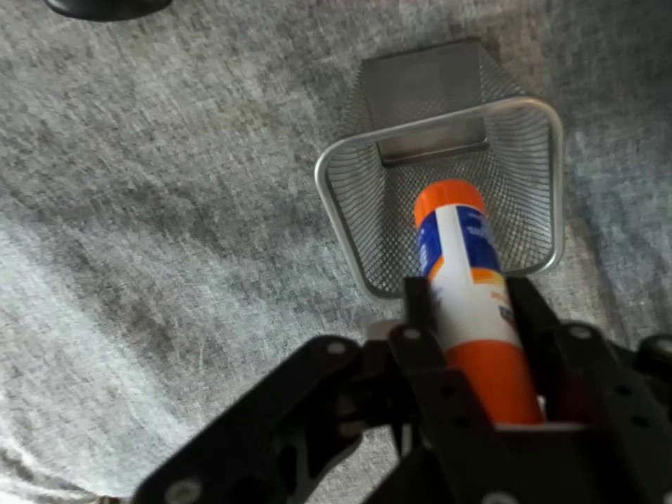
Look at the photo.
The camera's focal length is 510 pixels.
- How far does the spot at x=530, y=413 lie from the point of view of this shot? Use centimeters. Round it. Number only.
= 12
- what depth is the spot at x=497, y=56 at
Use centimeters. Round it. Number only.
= 27
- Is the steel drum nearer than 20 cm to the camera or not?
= Not in the image
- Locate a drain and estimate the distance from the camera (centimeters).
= Drain not visible
